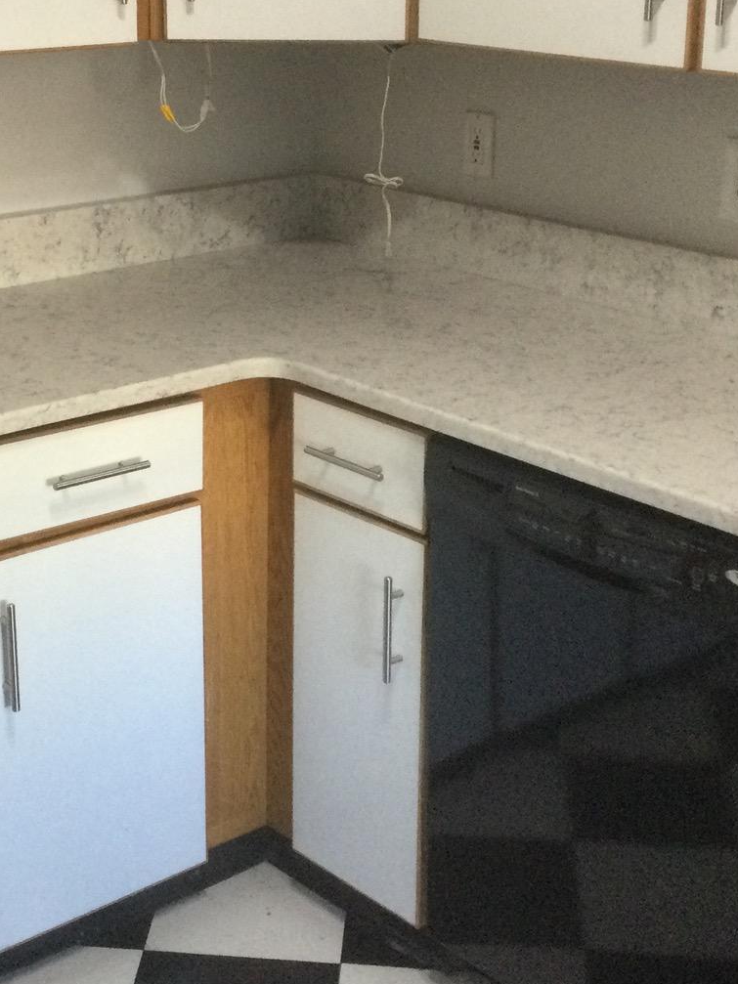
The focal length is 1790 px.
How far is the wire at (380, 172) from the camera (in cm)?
286.7
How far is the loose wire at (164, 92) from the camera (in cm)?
293.0
